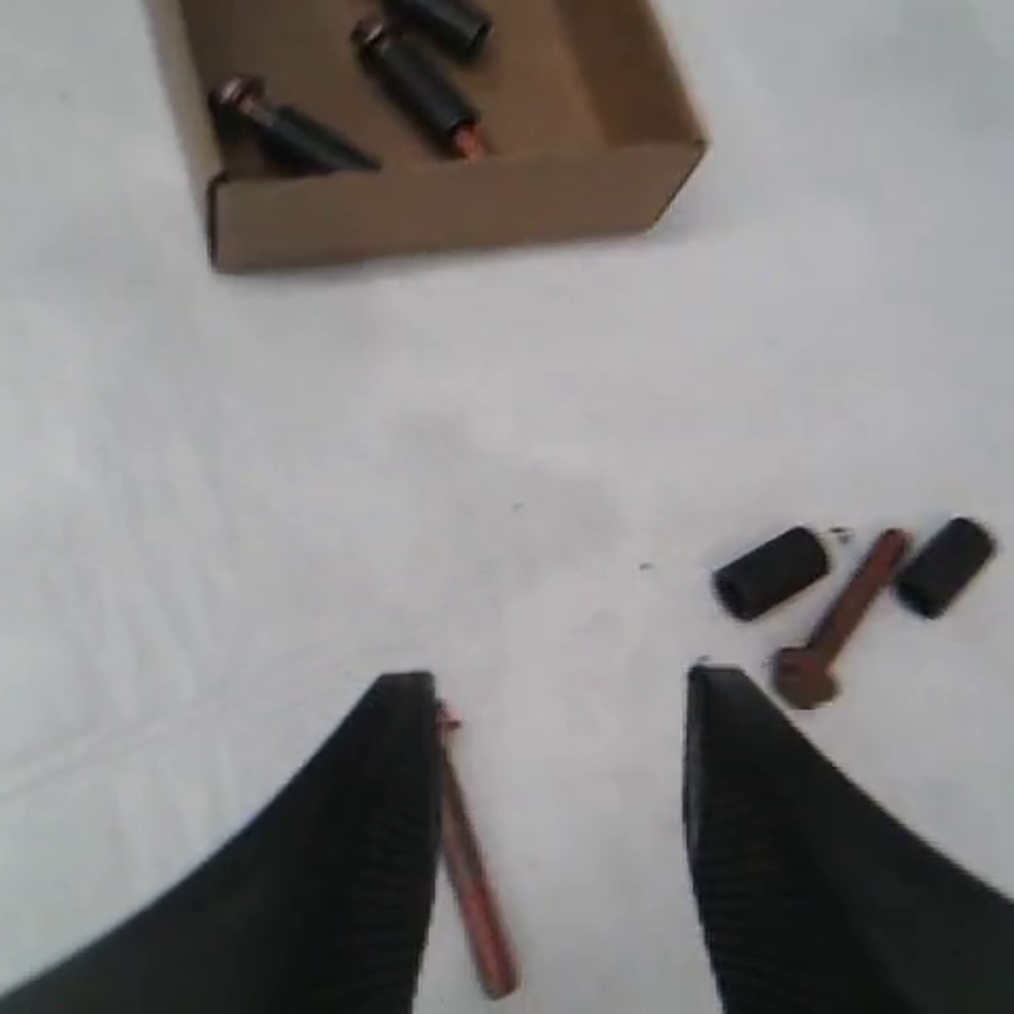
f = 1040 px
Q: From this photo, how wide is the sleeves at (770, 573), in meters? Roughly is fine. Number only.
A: 0.02
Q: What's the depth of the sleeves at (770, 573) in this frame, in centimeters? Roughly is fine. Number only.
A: 32
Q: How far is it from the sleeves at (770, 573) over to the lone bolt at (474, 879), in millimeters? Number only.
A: 124
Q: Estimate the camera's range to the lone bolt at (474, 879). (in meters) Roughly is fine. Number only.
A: 0.27
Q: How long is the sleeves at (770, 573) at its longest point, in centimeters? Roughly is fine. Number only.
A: 4
